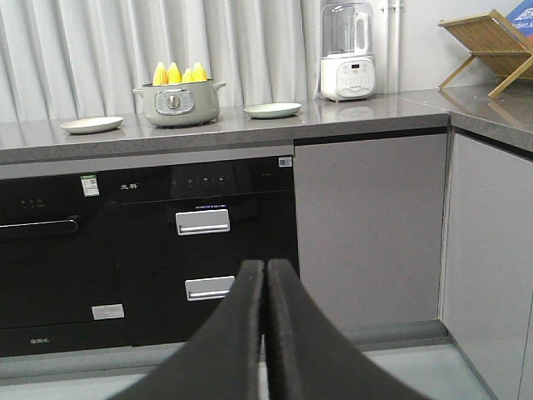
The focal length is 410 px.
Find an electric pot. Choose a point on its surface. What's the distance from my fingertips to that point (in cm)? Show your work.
Where the fingertips would meet: pixel (267, 291), depth ≈ 12.0 cm
Electric pot: pixel (189, 103), depth ≈ 128.4 cm
Forward = object depth − fingertip depth = 128.4 − 12.0 = 116.4 cm
Right of the fingertips ≈ -24.1 cm
Down from the fingertips ≈ -29.4 cm
Straight-line distance = √(forward² + right² + down²) = √(116.4² + (-24.1)² + (-29.4)²) = 122.5 cm
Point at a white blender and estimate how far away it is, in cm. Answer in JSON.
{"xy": [346, 62], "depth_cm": 157.8}
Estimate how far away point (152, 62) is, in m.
1.77
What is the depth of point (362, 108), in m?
1.44
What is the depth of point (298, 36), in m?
1.74
